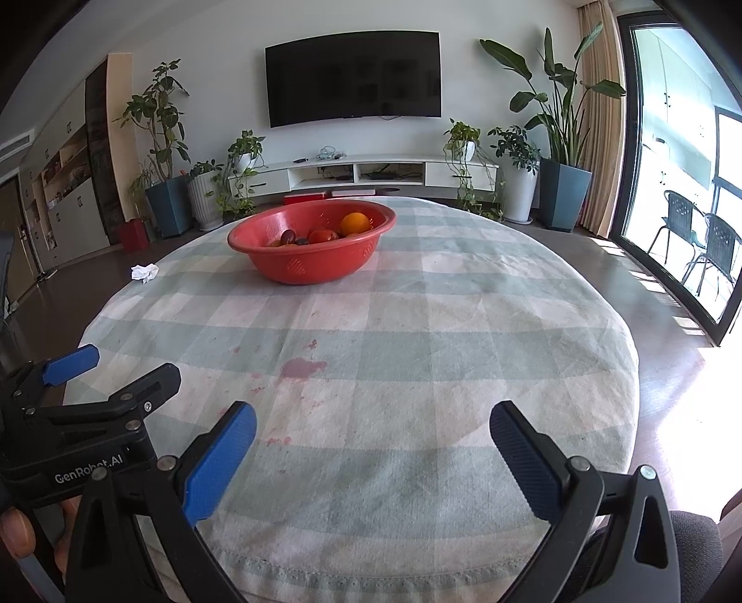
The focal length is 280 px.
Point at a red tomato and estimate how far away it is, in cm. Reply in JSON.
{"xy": [328, 233], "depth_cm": 30.3}
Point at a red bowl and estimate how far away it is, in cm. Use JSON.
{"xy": [320, 262], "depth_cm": 26.0}
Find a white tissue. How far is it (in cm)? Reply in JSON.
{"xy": [140, 273], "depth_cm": 32.3}
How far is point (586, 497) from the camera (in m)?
0.05
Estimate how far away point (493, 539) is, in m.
0.10
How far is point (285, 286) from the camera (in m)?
0.30
